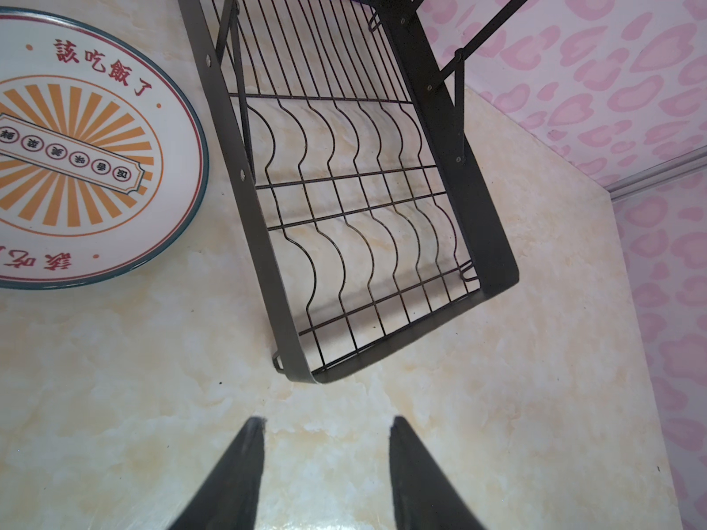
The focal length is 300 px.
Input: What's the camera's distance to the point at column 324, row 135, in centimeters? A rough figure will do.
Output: 34
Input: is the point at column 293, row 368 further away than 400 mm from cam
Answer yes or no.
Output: no
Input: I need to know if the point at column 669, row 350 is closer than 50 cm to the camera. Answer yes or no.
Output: no
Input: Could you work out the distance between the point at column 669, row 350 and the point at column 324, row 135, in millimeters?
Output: 808
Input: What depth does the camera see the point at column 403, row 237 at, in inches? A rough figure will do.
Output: 14
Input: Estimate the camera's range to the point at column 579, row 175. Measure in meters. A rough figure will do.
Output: 0.71
